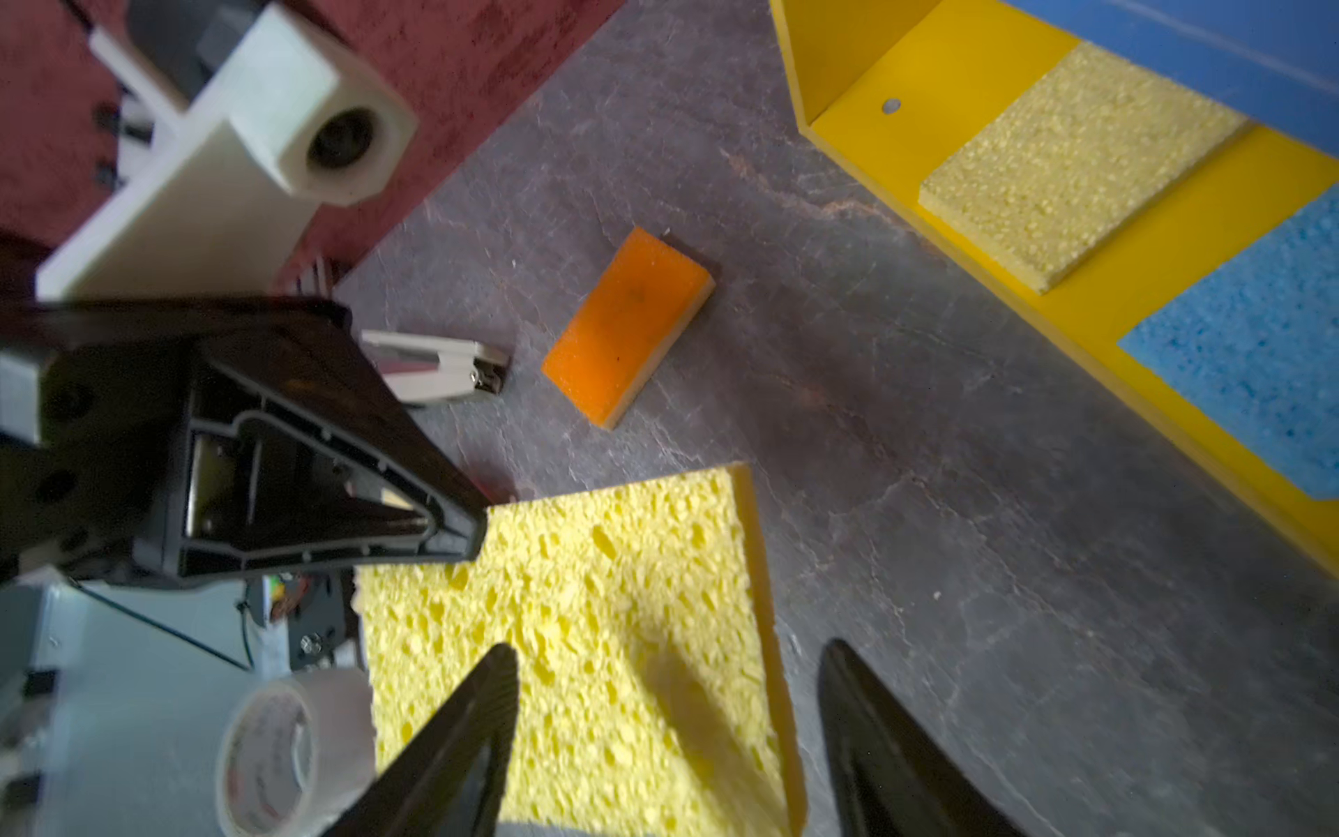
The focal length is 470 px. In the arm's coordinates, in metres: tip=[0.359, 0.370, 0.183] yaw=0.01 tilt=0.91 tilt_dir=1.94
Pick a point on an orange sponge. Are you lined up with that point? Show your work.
Orange sponge: pixel (653, 289)
Where the gripper would land if it went straight down: (678, 672)
Gap right in the image ≈ -0.069 m
Gap up in the image ≈ 0.192 m
Image right, in the arm's axes = (cos(yaw), sin(yaw)) = (cos(0.01), sin(0.01)) = (1.000, 0.010)
Image up, in the arm's axes = (-sin(yaw), cos(yaw)) = (-0.010, 1.000)
Move = gap right · image right + gap up · image up = -0.069 · (1.000, 0.010) + 0.192 · (-0.010, 1.000) = (-0.071, 0.191) m
Target = tip + move = (0.359, 0.370) + (-0.071, 0.191) = (0.288, 0.561) m
Distance to move = √((-0.071)² + 0.191²) = 0.204 m
Lined up (within 0.02 m)? 0.204 ≥ 0.02, so no
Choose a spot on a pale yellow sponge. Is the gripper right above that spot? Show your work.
Pale yellow sponge: pixel (1104, 132)
Where the gripper would land if it went straight down: (678, 672)
Gap right in the image ≈ 0.159 m
Gap up in the image ≈ 0.198 m
Image right, in the arm's axes = (cos(yaw), sin(yaw)) = (cos(0.01), sin(0.01)) = (1.000, 0.010)
Image up, in the arm's axes = (-sin(yaw), cos(yaw)) = (-0.010, 1.000)
Move = gap right · image right + gap up · image up = 0.159 · (1.000, 0.010) + 0.198 · (-0.010, 1.000) = (0.157, 0.200) m
Target = tip + move = (0.359, 0.370) + (0.157, 0.200) = (0.516, 0.570) m
Distance to move = √(0.157² + 0.200²) = 0.254 m
Lined up (within 0.02 m)? 0.254 ≥ 0.02, so no
